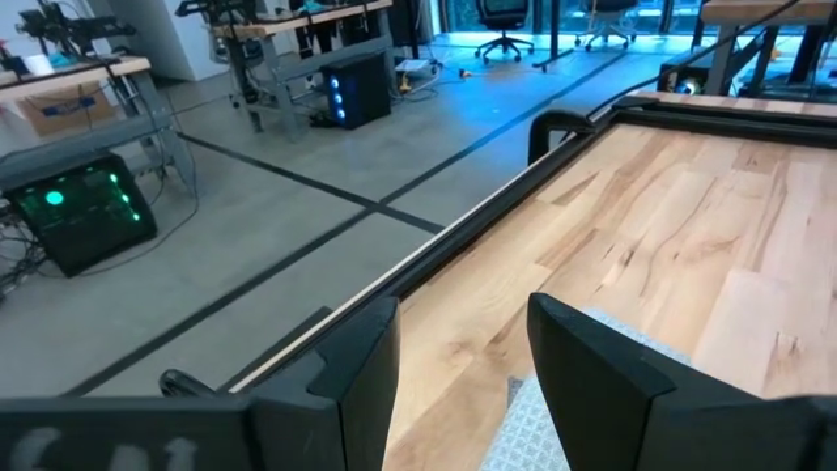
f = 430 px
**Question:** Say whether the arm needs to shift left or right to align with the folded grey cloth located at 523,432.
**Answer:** Right

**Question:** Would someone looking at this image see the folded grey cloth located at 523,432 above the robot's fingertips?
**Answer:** No

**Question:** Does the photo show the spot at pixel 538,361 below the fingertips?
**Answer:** Yes

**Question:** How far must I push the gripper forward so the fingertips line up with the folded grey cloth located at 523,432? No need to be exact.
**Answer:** 10 cm

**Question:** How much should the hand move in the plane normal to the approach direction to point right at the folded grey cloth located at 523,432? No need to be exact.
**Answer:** Right: 5 cm, then down: 13 cm

